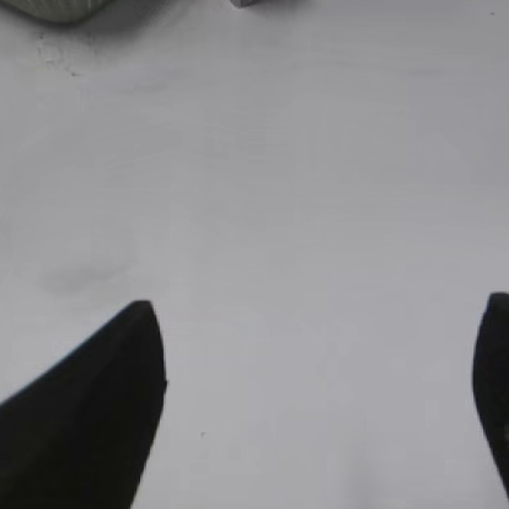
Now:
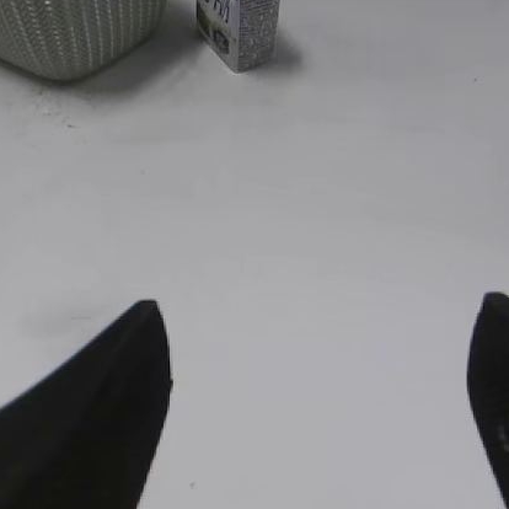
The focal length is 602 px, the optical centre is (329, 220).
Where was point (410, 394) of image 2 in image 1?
[401, 350]
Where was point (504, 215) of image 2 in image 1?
[506, 168]
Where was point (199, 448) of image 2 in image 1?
[210, 399]
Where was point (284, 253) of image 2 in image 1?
[287, 211]
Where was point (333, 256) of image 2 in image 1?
[335, 213]
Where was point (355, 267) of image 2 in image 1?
[356, 225]
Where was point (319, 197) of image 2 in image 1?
[322, 150]
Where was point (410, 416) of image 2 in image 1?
[400, 370]
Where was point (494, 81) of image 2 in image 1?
out of view
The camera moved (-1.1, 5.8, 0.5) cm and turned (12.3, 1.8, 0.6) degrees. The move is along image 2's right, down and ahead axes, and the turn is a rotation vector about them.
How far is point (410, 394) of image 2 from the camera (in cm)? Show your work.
In image 1: (401, 350)
Lens distortion: small
Without the rotation = (401, 350) rotated by (-12.3, -1.8, -0.6) degrees = (389, 493)
Parallax in y = 493 − 394 = 99 px
Pixels from centre = 493 − 220 = 273 px
Depth = (focal length × move down − pixels from centre × move ahead) / parallax = (602 × 5.8 − 273 × 0.5) / 99 = (3491.6 − 136.5) / 99 = 3355.1 / 99 = 33.9 cm
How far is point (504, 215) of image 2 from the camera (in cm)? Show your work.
In image 1: (506, 168)
Lens distortion: small
Without the rotation = (506, 168) rotated by (-12.3, -1.8, -0.6) degrees = (486, 296)
Parallax in y = 296 − 215 = 81 px
Pixels from centre = 296 − 220 = 76 px
Depth = (focal length × move down − pixels from centre × move ahead) / parallax = (602 × 5.8 − 76 × 0.5) / 81 = (3491.6 − 38) / 81 = 3453.6 / 81 = 42.6 cm
